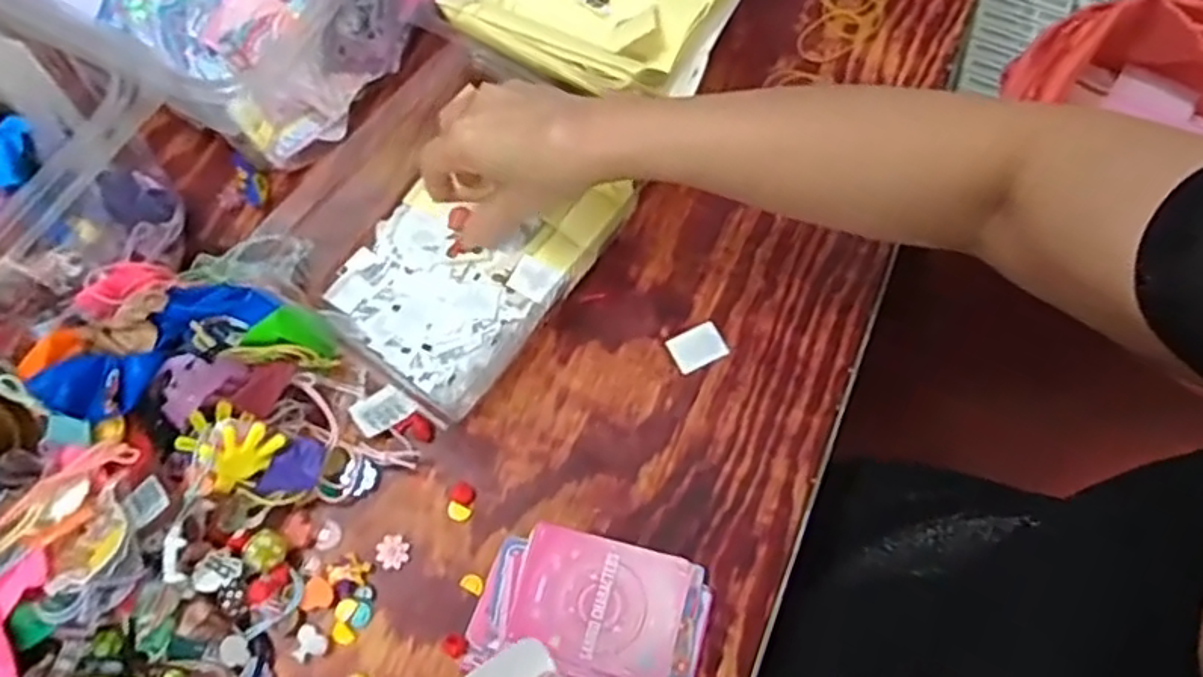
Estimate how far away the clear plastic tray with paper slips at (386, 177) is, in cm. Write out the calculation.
Edge pixels: (631, 183), (436, 419)
Actual size ~ 18.9 cm
Size in the image = sqrt((631 - 436)**2 + (419 - 183)**2) = 306 px
Focal length ~ 840 px
Distance = focal length * actual size / size in the image = 840 * 18.9 / 306 = 51.9 cm
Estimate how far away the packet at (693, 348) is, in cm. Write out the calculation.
Edge pixels: (672, 360), (722, 335)
Actual size ~ 3.4 cm
Size in the image = sqrt((722 - 672)**2 + (360 - 335)**2) = 56 px
Distance = focal length * actual size / size in the image = 840 * 3.4 / 56 = 51.0 cm
